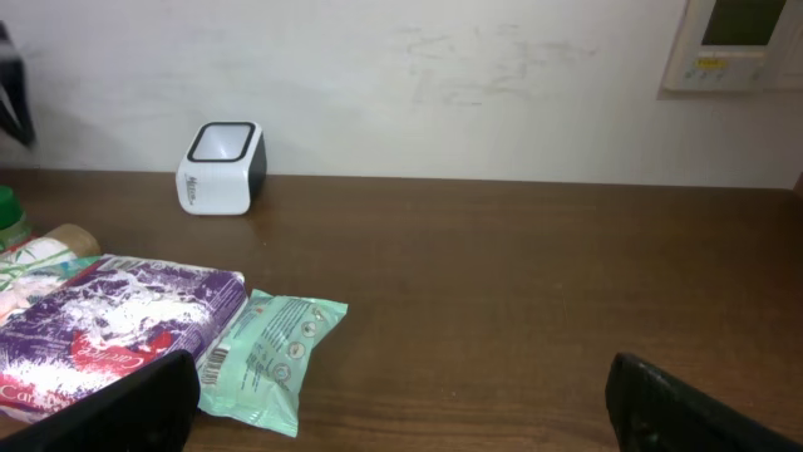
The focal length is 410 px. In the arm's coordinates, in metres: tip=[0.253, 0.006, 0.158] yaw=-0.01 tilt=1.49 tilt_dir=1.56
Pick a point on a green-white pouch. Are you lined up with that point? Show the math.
Green-white pouch: pixel (252, 372)
Spot straight below the gripper: below the image
Offset right in the image: about -0.092 m
Offset up in the image: about 0.112 m
Image right, in the arm's axes = (cos(yaw), sin(yaw)) = (cos(-0.01), sin(-0.01)) = (1.000, -0.010)
Image up, in the arm's axes = (-sin(yaw), cos(yaw)) = (0.010, 1.000)
Move = offset right * image right + offset up * image up = -0.092 * (1.000, -0.010) + 0.112 * (0.010, 1.000) = (-0.091, 0.113) m
Target = tip + move = (0.253, 0.006) + (-0.091, 0.113) = (0.162, 0.119) m
Length of the move = sqrt((-0.091)^2 + 0.113^2) = 0.145 m
Lined up (within 0.02 m)? 0.145 >= 0.02, so no
